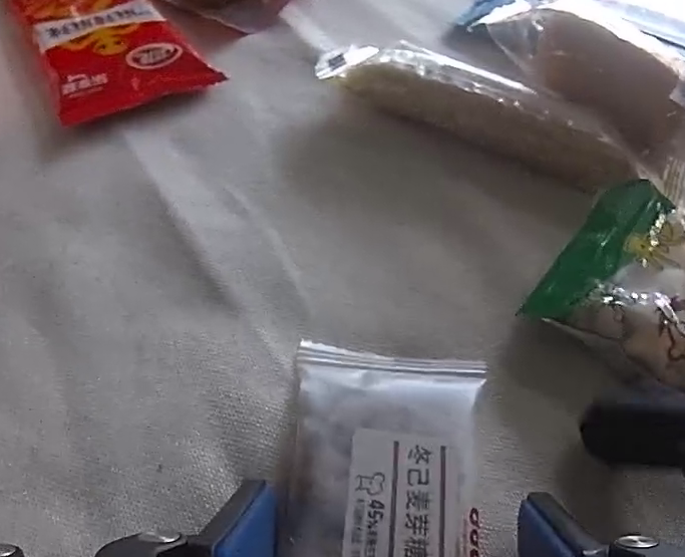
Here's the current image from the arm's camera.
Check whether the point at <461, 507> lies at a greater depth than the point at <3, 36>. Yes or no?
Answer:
No.
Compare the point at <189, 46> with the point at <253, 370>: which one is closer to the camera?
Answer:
The point at <253, 370>.
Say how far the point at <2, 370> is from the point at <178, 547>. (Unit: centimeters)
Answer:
Approximately 10.6 centimeters.
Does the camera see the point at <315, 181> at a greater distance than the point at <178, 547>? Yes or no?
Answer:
Yes.
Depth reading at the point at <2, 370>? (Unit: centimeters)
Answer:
Approximately 18.2 centimeters.
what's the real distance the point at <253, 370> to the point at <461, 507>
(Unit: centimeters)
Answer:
Approximately 6.4 centimeters.
